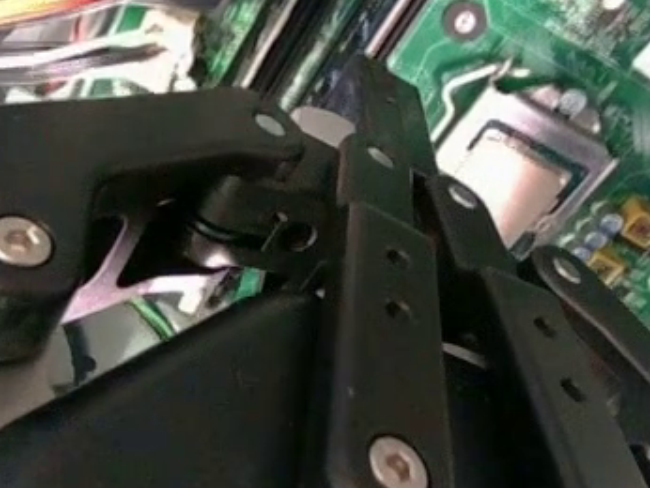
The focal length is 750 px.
Along the viewing direction, how far away is the spot at pixel 151,196 (centimetres)? 10.1 cm
Depth difference? the spot at pixel 590,276 vs. the spot at pixel 46,237. Report lengths in centimetres. 5.1 cm
Of the spot at pixel 372,139 and the spot at pixel 258,485, which sits deeper in the scene? The spot at pixel 372,139
Say the depth of the spot at pixel 483,124. Report lengths in centimetres. 20.6 cm
how far is it the spot at pixel 151,196 to the spot at pixel 46,237
Report lengths in centimetres. 2.5 cm
From the camera, how far is the spot at pixel 500,449 (centimetres)? 8.7 cm
Now find how far the spot at pixel 372,139 is from the spot at pixel 258,485. Report lengths in centimetres. 8.0 cm
